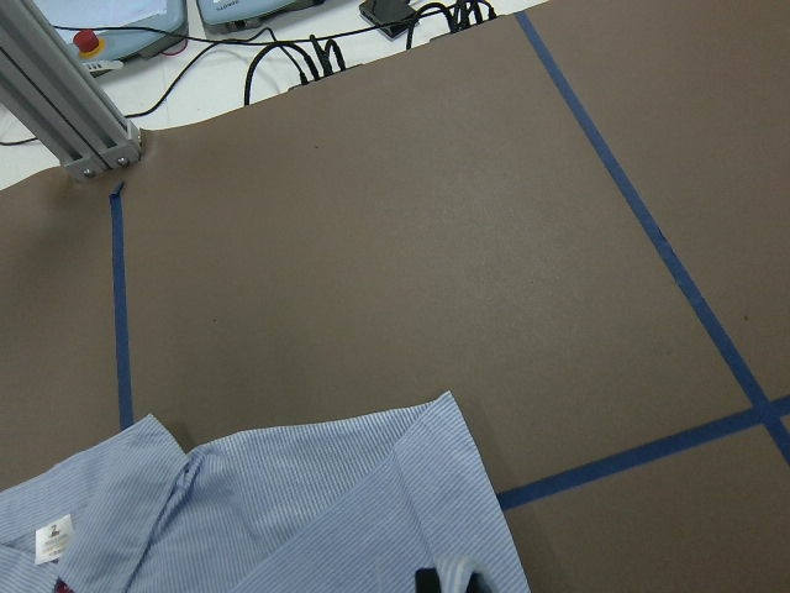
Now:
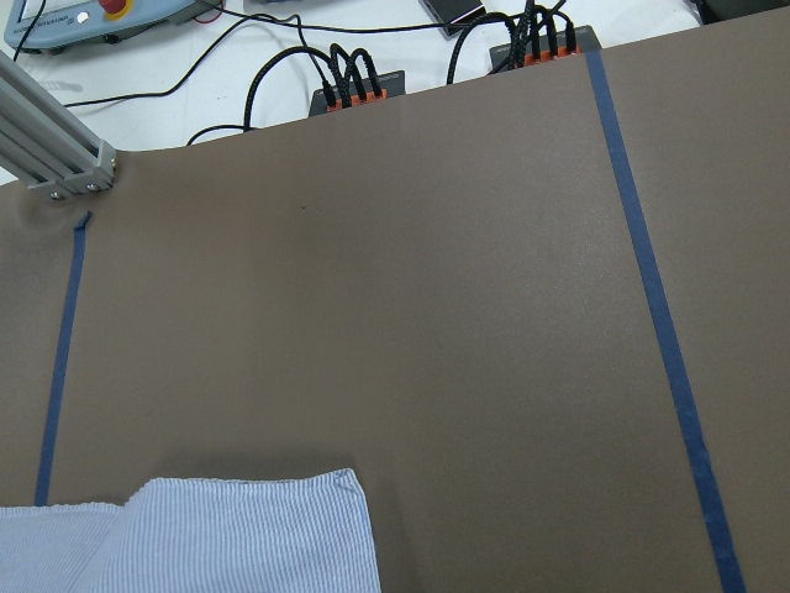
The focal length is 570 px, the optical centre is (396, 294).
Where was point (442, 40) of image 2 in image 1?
[387, 41]
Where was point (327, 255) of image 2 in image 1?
[345, 175]
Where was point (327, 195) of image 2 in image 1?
[334, 135]
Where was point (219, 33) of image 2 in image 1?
[189, 60]
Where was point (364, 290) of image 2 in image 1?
[382, 193]
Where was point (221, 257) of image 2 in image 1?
[253, 194]
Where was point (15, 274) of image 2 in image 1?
[56, 243]
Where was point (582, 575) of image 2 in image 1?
[599, 339]
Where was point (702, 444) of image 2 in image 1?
[661, 237]
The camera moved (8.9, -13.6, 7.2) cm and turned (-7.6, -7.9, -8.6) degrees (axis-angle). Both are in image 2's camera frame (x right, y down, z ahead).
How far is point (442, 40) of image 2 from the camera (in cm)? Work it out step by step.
In image 1: (387, 41)
Lens distortion: small
With the camera's turn undone = (387, 41) rotated by (7.6, 7.9, 8.6) degrees = (515, -52)
Disparity in y = -52 − 40 = -92 px
Pixels from centre = -52 − 294 = -346 px
Depth = (focal length × move down − pixels from centre × move ahead) ÷ disparity = (570 × (-13.6) − (-346) × 7.2) ÷ (-92) = (-7752 − (-2491.2)) ÷ (-92) = -5260.8 ÷ (-92) = 57.2 cm
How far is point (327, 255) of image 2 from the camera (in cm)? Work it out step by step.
In image 1: (345, 175)
Lens distortion: small
With the camera's turn undone = (345, 175) rotated by (7.6, 7.9, 8.6) degrees = (448, 93)
Disparity in y = 93 − 255 = -162 px
Pixels from centre = 93 − 294 = -201 px
Depth = (focal length × move down − pixels from centre × move ahead) ÷ disparity = (570 × (-13.6) − (-201) × 7.2) ÷ (-162) = (-7752 − (-1447.2)) ÷ (-162) = -6304.8 ÷ (-162) = 38.9 cm
